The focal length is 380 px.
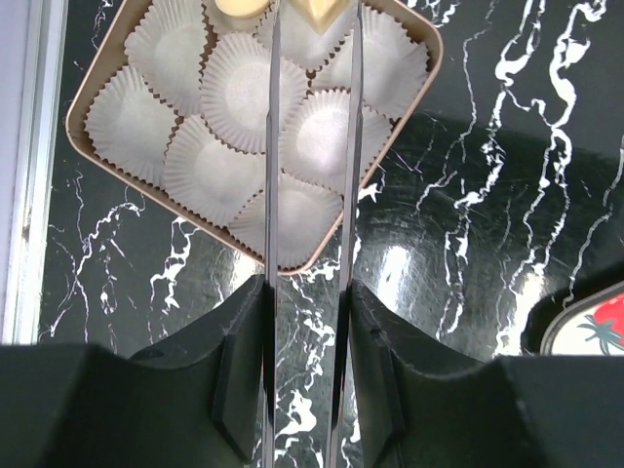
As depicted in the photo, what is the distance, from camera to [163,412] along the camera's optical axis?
0.169 feet

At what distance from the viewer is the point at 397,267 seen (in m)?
0.31

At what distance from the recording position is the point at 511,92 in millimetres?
285

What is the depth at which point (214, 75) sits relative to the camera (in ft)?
0.84

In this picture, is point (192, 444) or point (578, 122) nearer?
point (192, 444)

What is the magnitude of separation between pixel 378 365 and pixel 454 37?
27.9 cm

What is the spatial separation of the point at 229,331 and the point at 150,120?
0.22 metres

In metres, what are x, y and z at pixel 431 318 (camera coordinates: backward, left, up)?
(-0.314, -0.098, -0.067)

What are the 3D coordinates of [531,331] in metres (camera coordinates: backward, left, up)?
(-0.313, -0.182, -0.079)

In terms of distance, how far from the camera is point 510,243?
11.90 inches

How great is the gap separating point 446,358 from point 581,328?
0.31 metres

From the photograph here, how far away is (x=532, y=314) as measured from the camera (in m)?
0.31

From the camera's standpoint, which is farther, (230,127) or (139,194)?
(139,194)

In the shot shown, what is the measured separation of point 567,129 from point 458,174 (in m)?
0.09

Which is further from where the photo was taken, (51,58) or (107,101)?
(51,58)

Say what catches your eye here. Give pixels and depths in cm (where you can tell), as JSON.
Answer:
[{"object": "white paper cups", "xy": [244, 93], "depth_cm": 25.9}, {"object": "cream chocolate", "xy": [318, 11]}]

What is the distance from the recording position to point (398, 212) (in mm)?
300

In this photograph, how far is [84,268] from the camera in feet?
1.03
